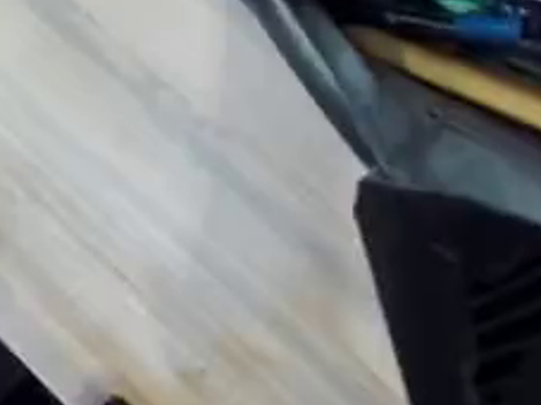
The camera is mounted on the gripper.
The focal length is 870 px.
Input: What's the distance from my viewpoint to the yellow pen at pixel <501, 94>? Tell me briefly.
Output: About 31.1 cm from the camera.
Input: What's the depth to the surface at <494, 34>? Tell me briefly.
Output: Depth: 31.3 cm.
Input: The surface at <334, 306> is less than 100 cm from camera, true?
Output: yes
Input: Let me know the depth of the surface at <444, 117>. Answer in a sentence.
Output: It's about 31.2 cm away.
